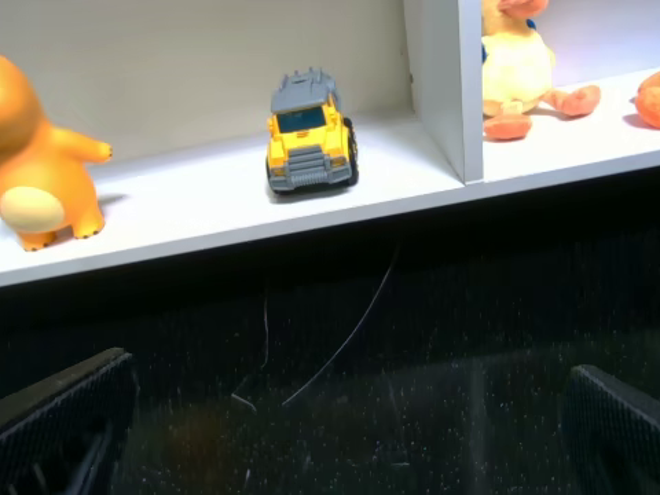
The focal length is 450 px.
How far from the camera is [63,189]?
12.32 inches

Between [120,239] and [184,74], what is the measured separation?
19.0 centimetres

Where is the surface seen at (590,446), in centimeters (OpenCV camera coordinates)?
(5.1, 3.9, 8.7)

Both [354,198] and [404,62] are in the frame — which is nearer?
[354,198]

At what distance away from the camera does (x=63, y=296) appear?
1.481ft

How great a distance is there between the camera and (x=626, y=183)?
1.366 ft

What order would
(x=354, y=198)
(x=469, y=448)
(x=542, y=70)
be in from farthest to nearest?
1. (x=542, y=70)
2. (x=354, y=198)
3. (x=469, y=448)

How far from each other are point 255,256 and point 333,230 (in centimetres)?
8.2

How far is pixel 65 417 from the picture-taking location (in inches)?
2.97

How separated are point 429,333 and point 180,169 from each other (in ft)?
0.877

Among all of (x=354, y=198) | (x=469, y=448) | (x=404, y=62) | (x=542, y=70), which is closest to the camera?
(x=469, y=448)

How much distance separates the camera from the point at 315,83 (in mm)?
305

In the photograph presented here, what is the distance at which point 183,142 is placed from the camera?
462 mm

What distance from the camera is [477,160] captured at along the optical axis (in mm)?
286

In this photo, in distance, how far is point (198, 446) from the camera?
272 mm

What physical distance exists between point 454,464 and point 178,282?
11.88 inches

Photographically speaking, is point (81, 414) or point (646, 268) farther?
point (646, 268)

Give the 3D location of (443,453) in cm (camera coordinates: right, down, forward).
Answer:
(6.1, 11.0, 23.7)

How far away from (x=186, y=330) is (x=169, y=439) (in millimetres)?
105

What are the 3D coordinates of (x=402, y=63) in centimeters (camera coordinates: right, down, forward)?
(6.8, -17.4, 42.2)

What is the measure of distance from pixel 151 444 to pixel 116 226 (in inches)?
6.42

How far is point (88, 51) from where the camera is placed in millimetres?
411

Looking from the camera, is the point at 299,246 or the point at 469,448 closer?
the point at 469,448
